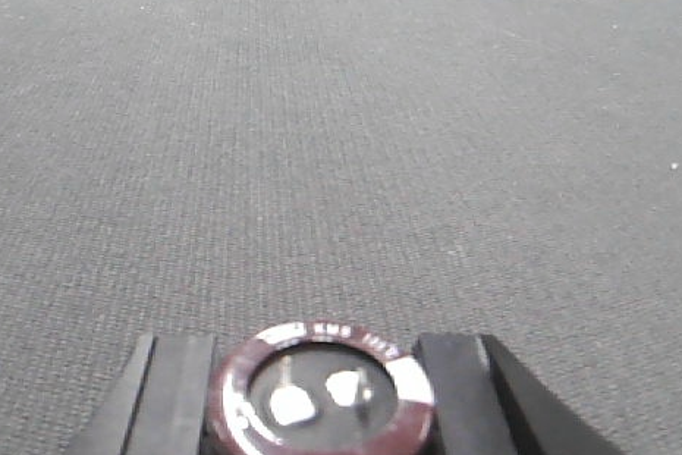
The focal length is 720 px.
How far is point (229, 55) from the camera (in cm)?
37.0
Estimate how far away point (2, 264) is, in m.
0.209
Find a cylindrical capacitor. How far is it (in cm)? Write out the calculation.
Pixel: (320, 408)
Edge pixels: (213, 443), (426, 443)
Size in pixels = 426 − 213 = 213 px
Actual size ≈ 2.5 cm
Distance = focal length × actual size ÷ size in pixels = 720 × 2.5 ÷ 213 = 8.5 cm
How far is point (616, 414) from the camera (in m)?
0.166
